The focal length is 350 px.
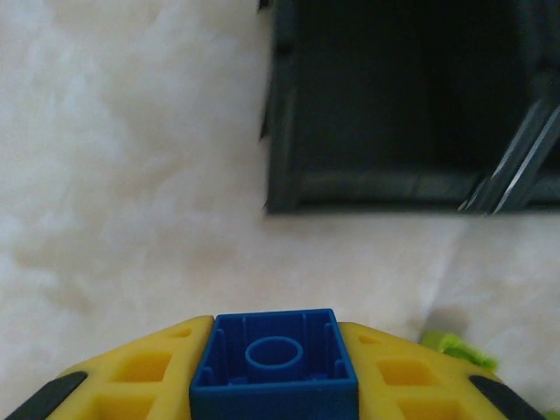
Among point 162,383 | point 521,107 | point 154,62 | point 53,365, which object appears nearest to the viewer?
point 162,383

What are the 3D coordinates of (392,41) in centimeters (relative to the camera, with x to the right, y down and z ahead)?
(8.0, -11.6, 23.1)

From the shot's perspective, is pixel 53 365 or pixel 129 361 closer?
pixel 129 361

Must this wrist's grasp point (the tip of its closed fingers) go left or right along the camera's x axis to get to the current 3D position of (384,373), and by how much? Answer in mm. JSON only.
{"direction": "right", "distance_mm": 21}

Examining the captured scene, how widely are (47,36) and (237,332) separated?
0.224m

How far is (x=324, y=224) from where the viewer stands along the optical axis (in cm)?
20.2

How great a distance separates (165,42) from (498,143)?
0.197m

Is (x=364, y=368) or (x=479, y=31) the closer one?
(x=364, y=368)

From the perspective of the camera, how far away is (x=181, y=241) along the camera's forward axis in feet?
0.628

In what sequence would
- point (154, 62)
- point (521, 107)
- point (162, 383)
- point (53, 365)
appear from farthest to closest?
point (154, 62), point (53, 365), point (521, 107), point (162, 383)

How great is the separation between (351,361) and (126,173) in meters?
0.168

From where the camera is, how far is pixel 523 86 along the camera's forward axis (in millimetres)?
149

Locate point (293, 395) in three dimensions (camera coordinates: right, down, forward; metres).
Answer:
(0.004, 0.035, 0.065)

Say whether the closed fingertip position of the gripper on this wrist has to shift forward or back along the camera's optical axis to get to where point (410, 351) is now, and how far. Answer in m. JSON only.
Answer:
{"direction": "back", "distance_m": 0.021}

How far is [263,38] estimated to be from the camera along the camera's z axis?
0.223 metres

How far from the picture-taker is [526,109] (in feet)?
0.484

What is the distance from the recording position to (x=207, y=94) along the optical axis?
0.211 meters

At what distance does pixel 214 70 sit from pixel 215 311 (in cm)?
14.5

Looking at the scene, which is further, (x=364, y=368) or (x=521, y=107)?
(x=521, y=107)

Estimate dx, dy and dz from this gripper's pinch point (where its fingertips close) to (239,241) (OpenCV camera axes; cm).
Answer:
(-2.0, -1.8, 10.1)

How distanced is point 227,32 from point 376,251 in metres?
0.167

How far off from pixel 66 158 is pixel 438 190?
0.203 metres

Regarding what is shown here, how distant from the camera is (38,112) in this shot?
0.647 ft

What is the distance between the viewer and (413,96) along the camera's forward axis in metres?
0.223

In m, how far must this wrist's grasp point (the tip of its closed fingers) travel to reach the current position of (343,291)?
0.109

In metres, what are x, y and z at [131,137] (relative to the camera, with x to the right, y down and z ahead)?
(-0.083, -0.044, 0.200)

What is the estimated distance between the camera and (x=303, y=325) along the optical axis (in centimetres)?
8.8
